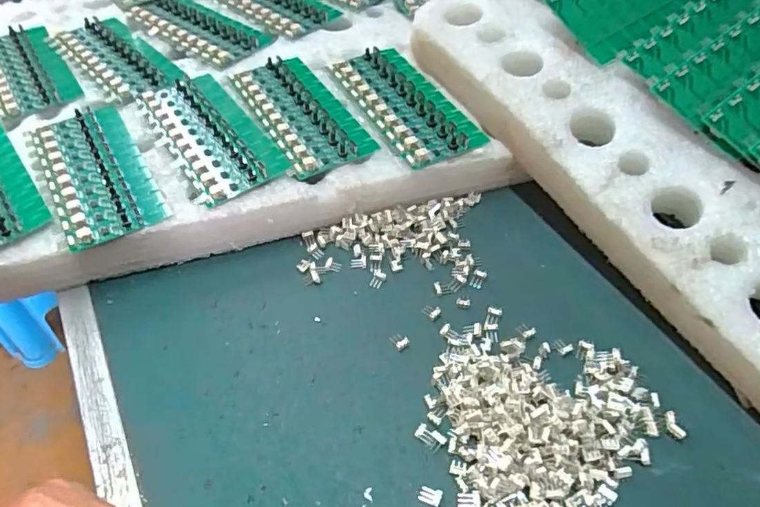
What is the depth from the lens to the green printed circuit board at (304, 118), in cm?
38.0
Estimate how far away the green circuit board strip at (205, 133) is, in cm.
36.9
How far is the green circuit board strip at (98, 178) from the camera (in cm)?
35.0
